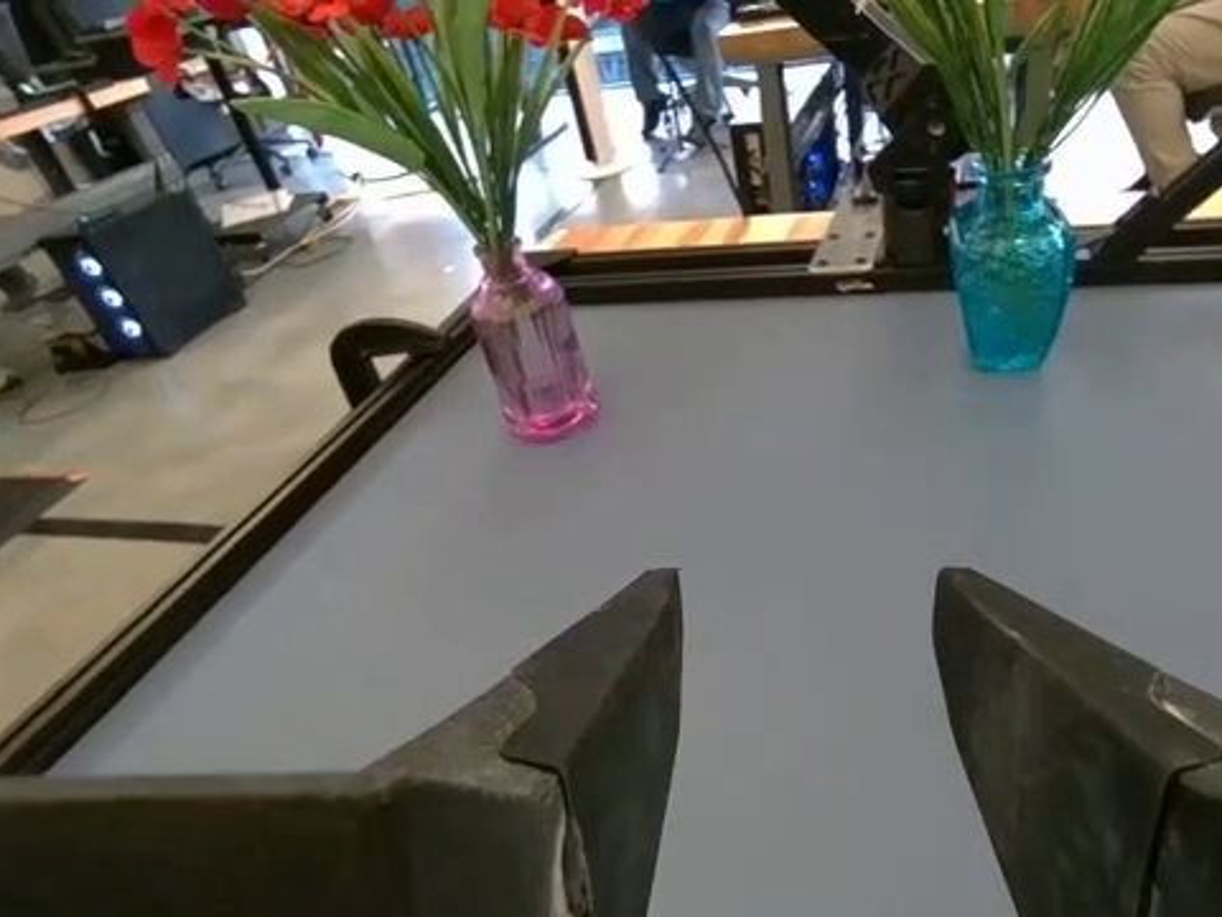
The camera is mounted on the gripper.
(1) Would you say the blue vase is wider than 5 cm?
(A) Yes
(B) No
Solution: (A)
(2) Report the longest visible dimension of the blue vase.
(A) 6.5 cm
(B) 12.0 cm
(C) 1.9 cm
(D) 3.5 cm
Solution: (B)
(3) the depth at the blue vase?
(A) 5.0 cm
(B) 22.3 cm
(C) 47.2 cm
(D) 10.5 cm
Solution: (C)
